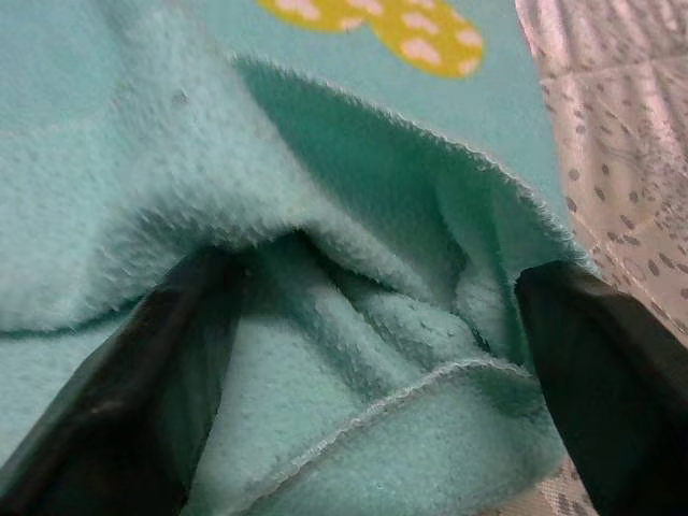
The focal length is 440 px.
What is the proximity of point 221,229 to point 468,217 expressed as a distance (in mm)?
58

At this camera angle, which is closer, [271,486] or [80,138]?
[271,486]

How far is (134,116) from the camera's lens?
0.350 feet

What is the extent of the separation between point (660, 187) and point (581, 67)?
9.9 centimetres

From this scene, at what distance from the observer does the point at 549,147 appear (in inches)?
7.98

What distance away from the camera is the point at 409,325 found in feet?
0.328

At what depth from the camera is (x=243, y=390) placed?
9.2 cm

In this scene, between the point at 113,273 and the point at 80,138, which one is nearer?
the point at 113,273

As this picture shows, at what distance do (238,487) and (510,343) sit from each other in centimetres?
6.5

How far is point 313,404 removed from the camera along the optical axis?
0.305ft

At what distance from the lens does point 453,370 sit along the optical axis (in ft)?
0.308

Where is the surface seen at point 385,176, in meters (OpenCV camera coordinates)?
(0.010, -0.020, 0.111)

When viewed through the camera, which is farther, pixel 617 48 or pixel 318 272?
pixel 617 48

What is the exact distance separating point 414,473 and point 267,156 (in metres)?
0.069

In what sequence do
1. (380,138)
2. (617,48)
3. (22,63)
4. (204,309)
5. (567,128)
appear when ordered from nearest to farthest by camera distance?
(204,309)
(380,138)
(22,63)
(567,128)
(617,48)

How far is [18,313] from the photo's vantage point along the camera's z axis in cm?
8.8

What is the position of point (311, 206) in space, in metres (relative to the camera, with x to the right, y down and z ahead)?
(-0.006, -0.009, 0.081)

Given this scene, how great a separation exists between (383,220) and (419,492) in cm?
6.3

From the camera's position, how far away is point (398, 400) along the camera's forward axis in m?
0.092

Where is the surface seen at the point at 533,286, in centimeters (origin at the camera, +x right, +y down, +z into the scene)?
(3.8, 0.6, 8.8)

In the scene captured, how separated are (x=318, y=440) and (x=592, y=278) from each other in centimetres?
6.2

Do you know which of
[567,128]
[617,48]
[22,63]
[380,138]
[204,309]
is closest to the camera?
[204,309]

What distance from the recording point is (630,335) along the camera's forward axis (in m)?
0.064
